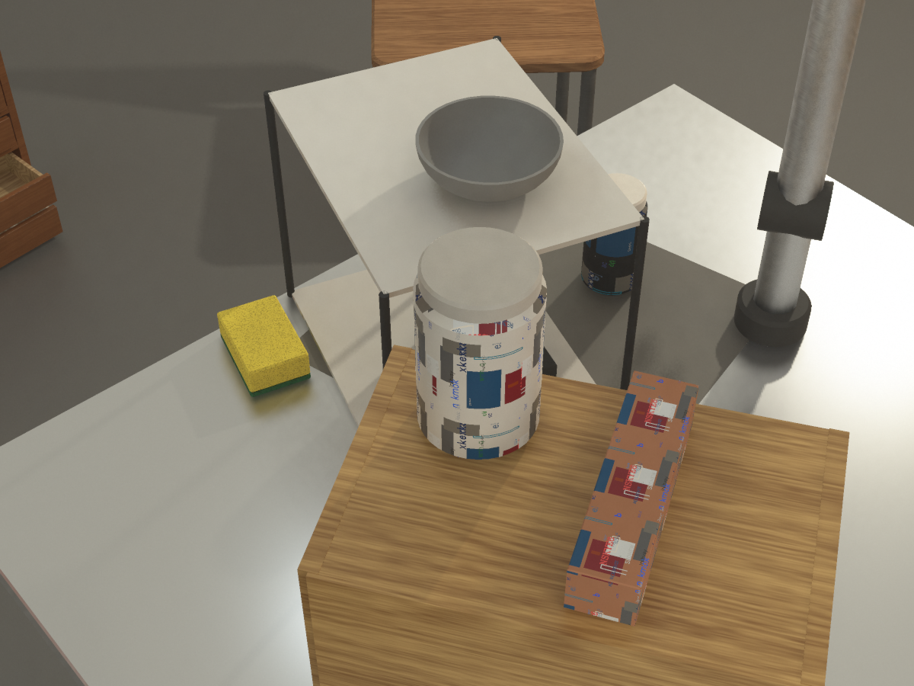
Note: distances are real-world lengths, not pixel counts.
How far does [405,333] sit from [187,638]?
15.94 inches

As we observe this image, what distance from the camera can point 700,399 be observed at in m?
1.395

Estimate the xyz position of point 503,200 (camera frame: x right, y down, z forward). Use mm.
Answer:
(39, -120, 1185)

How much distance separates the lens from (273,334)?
141.3 centimetres

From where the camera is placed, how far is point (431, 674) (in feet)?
3.071

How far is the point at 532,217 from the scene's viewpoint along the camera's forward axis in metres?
1.193

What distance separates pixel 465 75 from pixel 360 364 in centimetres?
30.6

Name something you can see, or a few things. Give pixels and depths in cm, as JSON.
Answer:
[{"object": "bowl", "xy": [489, 147], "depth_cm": 125.3}, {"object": "sponge", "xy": [263, 345], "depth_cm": 140.1}]

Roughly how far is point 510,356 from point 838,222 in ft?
2.669

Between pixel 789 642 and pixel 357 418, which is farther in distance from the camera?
pixel 357 418

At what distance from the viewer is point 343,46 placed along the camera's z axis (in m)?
3.486

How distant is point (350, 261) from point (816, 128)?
52.7 centimetres

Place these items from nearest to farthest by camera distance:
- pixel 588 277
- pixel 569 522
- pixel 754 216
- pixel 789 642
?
pixel 789 642 < pixel 569 522 < pixel 588 277 < pixel 754 216

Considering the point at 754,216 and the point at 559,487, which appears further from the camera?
the point at 754,216

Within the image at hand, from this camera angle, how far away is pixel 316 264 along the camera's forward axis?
291.3 cm

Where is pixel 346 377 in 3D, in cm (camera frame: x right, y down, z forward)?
(-11.0, 3.5, 141.0)

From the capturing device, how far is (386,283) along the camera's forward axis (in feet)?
3.723

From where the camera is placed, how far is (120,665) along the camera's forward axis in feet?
3.875
